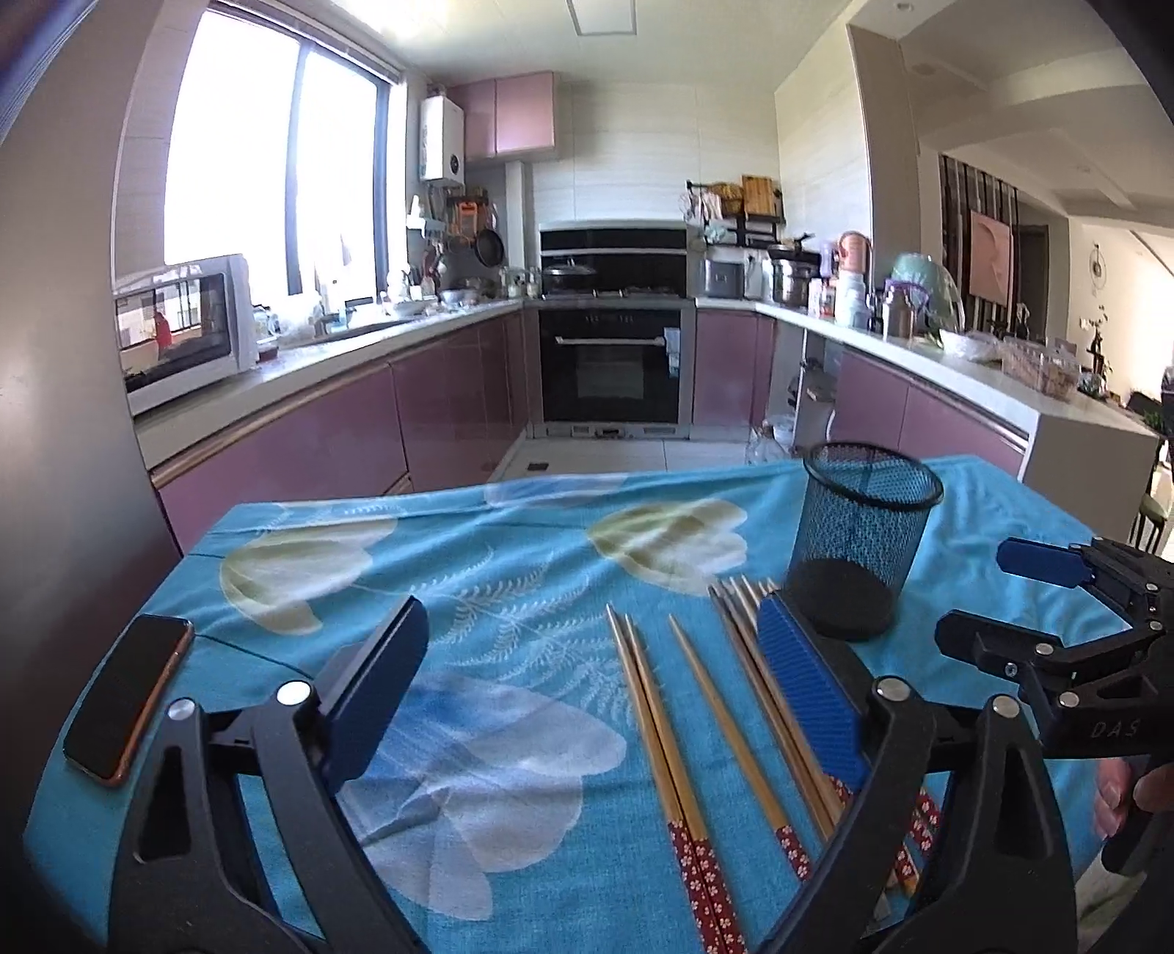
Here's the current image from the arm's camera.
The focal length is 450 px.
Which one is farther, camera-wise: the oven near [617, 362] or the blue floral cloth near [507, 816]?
The oven
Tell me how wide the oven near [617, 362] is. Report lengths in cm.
83.8 centimetres
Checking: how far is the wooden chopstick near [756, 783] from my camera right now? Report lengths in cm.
15.8 centimetres
